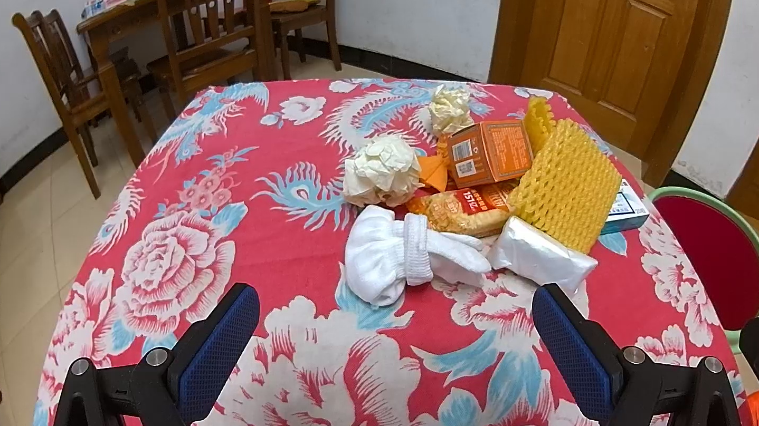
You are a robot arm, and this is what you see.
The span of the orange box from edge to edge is 4.4cm.
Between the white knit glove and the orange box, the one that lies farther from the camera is the orange box.
